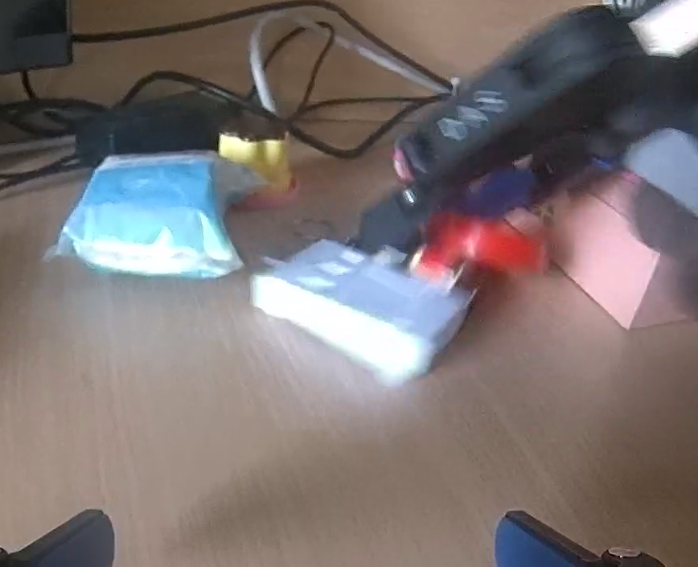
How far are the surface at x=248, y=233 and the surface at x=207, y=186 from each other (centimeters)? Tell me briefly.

Looks like 6.4 cm.

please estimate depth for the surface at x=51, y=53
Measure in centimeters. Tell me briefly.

Around 26.4 cm.

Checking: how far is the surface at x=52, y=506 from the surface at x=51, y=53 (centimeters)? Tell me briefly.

22.4 cm or so.

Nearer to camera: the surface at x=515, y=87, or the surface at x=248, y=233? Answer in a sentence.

That would be the surface at x=515, y=87.

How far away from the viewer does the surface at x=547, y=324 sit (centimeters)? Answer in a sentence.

It's 28.1 cm away.

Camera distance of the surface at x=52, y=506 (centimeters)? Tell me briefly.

Roughly 15.6 cm.

